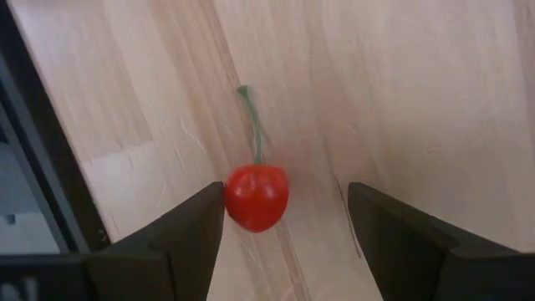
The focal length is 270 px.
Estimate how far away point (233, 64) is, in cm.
11.0
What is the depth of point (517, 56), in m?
0.09
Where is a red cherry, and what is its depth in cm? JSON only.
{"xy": [257, 192], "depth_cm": 9.9}
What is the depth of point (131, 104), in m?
0.12
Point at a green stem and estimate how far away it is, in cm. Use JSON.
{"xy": [244, 88], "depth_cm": 11.1}
